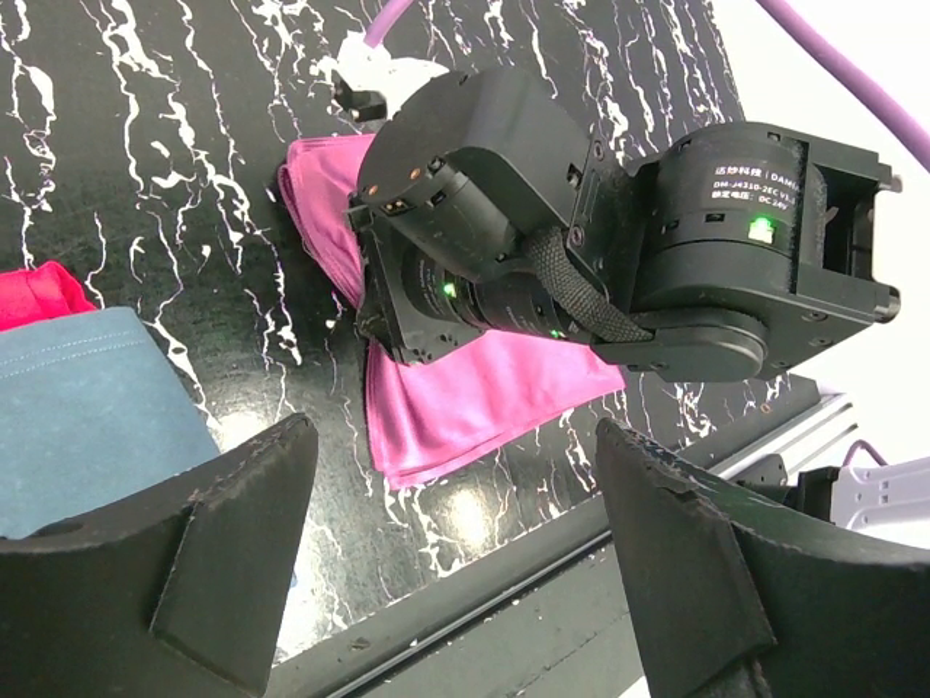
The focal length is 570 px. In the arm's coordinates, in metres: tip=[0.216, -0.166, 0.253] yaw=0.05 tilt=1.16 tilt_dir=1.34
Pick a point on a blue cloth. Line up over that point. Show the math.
Blue cloth: at (86, 422)
Where the gripper would land: (252, 452)
Error right in the picture ≈ -0.088 m
Error up in the picture ≈ 0.010 m
Picture right, in the arm's axes = (cos(yaw), sin(yaw)) = (cos(0.05), sin(0.05)) = (0.999, 0.050)
Picture up, in the arm's axes = (-sin(yaw), cos(yaw)) = (-0.050, 0.999)
Move = error right × picture right + error up × picture up = -0.088 × (0.999, 0.050) + 0.010 × (-0.050, 0.999) = (-0.088, 0.006) m
Target = tip + move = (0.216, -0.166) + (-0.088, 0.006) = (0.128, -0.160) m
Length of the move = √((-0.088)² + 0.006²) = 0.088 m
Already lined up (within 0.02 m)? 0.088 ≥ 0.02, so no
